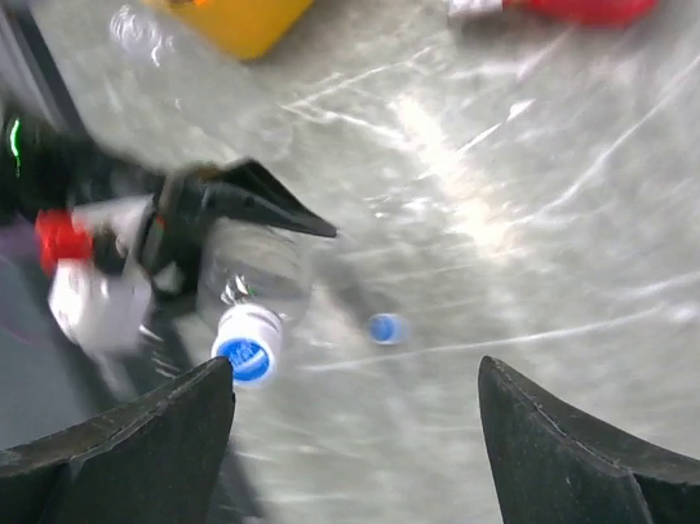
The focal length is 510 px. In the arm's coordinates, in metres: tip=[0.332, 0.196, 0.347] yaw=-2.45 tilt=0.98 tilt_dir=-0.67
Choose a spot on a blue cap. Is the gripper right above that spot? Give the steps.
Blue cap: at (386, 329)
Spot straight below the gripper: (482, 352)
Error right in the picture ≈ -0.089 m
Error up in the picture ≈ 0.021 m
Picture right, in the arm's axes = (cos(yaw), sin(yaw)) = (cos(-2.45), sin(-2.45)) = (-0.770, -0.638)
Picture up, in the arm's axes = (-sin(yaw), cos(yaw)) = (0.638, -0.770)
Move = error right · picture right + error up · picture up = -0.089 · (-0.770, -0.638) + 0.021 · (0.638, -0.770) = (0.082, 0.041) m
New position = tip + move = (0.332, 0.196) + (0.082, 0.041) = (0.414, 0.237) m
Distance to move = √(0.082² + 0.041²) = 0.092 m
Lined up (within 0.02 m)? 0.092 ≥ 0.02, so no
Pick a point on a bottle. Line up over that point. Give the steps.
Bottle: at (255, 278)
Spot straight below the gripper: (482, 352)
Error right in the picture ≈ -0.121 m
Error up in the picture ≈ 0.050 m
Picture right, in the arm's axes = (cos(yaw), sin(yaw)) = (cos(-2.45), sin(-2.45)) = (-0.770, -0.638)
Picture up, in the arm's axes = (-sin(yaw), cos(yaw)) = (0.638, -0.770)
Move = error right · picture right + error up · picture up = -0.121 · (-0.770, -0.638) + 0.050 · (0.638, -0.770) = (0.125, 0.039) m
New position = tip + move = (0.332, 0.196) + (0.125, 0.039) = (0.457, 0.235) m
Distance to move = √(0.125² + 0.039²) = 0.131 m
Lined up already (within 0.02 m)? 0.131 ≥ 0.02, so no
